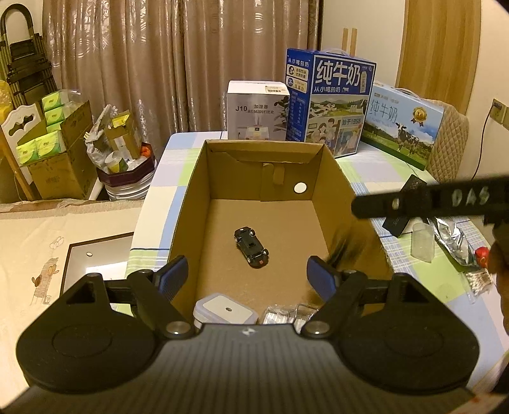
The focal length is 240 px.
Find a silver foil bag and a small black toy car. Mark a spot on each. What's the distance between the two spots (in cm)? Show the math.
Silver foil bag: pixel (449, 236), depth ≈ 35.4 cm
Small black toy car: pixel (257, 256), depth ≈ 34.4 cm
Offset in the image plane ≈ 40.3 cm
Depth offset = 35.4 − 34.4 = 1.0 cm
Distance = √(offset in the image plane² + depth offset²) = √(40.3² + 1.0²) = 40.3 cm
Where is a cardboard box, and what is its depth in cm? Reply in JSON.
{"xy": [329, 87], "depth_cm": 46.4}
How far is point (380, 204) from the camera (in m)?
0.156
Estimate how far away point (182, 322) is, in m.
0.062
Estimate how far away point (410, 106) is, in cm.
54.1
